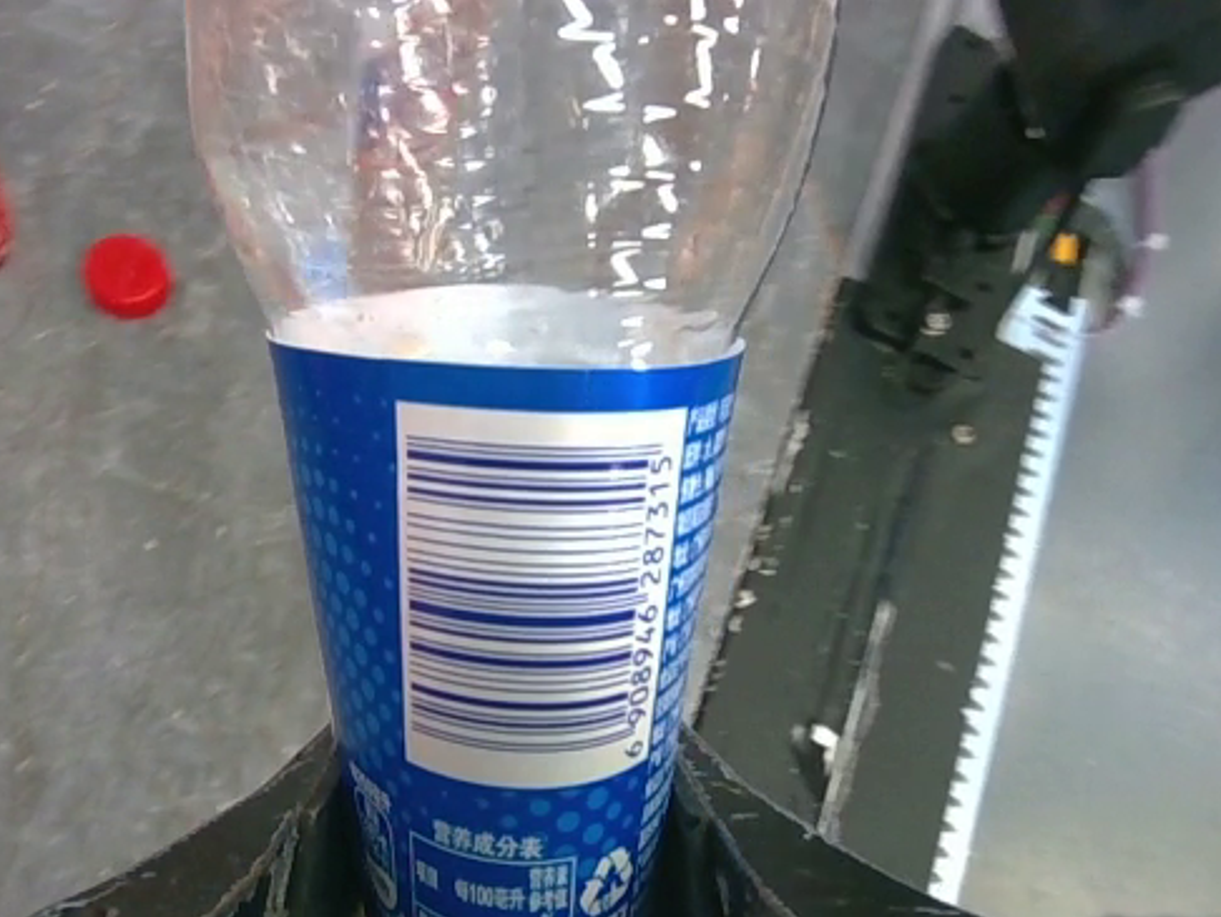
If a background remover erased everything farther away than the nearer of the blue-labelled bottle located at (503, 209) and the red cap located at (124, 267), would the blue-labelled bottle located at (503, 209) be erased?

no

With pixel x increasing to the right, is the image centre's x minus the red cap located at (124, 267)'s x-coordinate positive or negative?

positive

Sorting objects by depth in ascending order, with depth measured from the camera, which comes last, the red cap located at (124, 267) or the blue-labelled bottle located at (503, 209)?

the red cap

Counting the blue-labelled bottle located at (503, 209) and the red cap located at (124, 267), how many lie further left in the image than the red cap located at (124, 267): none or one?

none

